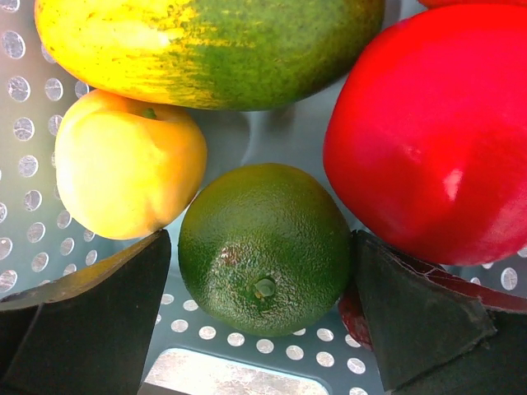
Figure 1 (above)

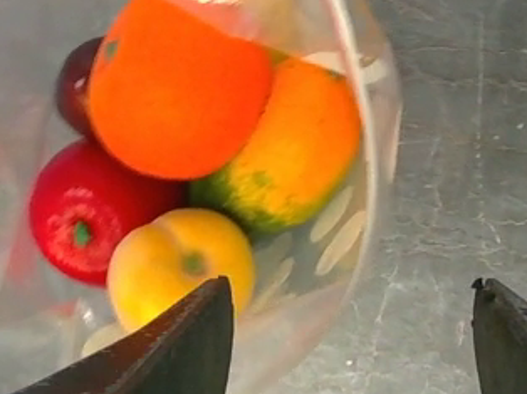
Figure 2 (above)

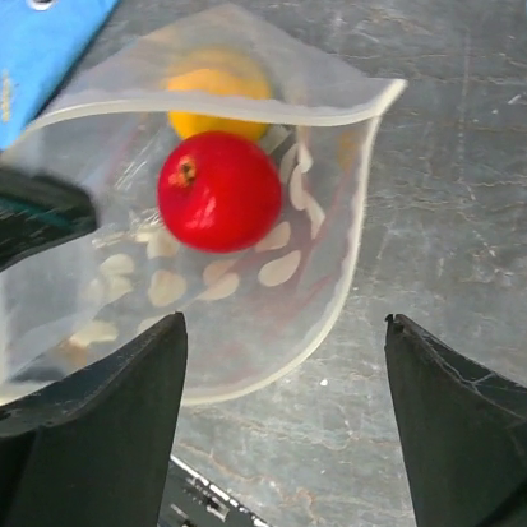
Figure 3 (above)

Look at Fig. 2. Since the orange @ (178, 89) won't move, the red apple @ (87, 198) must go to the right in the image to meet it.
